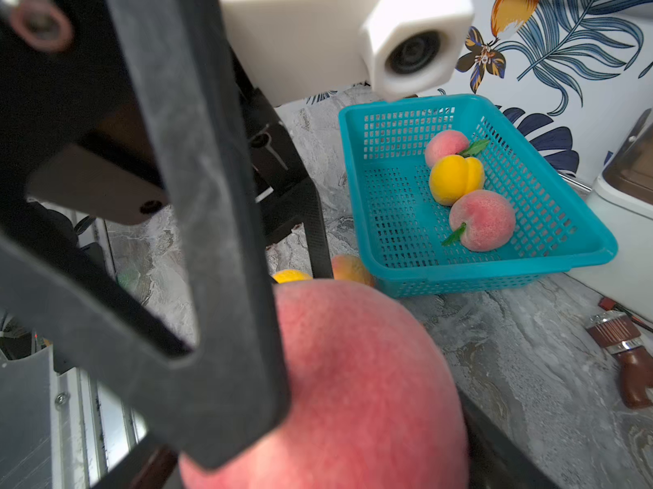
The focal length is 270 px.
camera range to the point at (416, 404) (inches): 2.6
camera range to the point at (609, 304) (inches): 13.3
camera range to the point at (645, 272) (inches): 11.7
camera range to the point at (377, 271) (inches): 10.9
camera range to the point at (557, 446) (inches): 10.6
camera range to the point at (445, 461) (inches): 2.5
